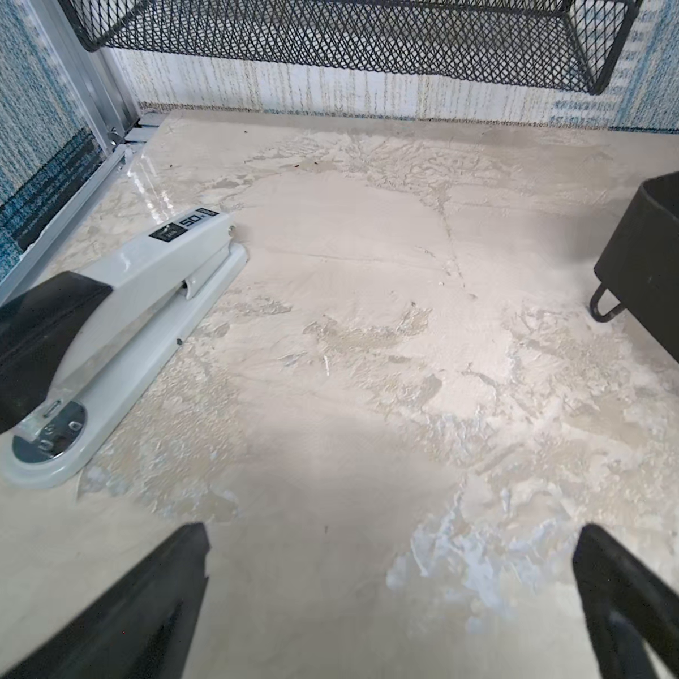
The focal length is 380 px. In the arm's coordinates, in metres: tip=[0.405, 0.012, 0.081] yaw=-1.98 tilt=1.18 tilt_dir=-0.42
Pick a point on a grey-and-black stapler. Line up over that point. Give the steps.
Grey-and-black stapler: at (78, 329)
Spot straight below the gripper: (386, 590)
Gap right in the image ≈ -0.128 m
Gap up in the image ≈ 0.079 m
Image right, in the arm's axes = (cos(yaw), sin(yaw)) = (cos(-1.98), sin(-1.98)) = (-0.398, -0.917)
Image up, in the arm's axes = (-sin(yaw), cos(yaw)) = (0.917, -0.398)
Move = gap right * image right + gap up * image up = -0.128 * (-0.398, -0.917) + 0.079 * (0.917, -0.398) = (0.123, 0.086) m
New position = tip + move = (0.405, 0.012) + (0.123, 0.086) = (0.528, 0.098) m
Distance to move = sqrt(0.123^2 + 0.086^2) = 0.150 m
Lined up already (within 0.02 m)? 0.150 >= 0.02, so no
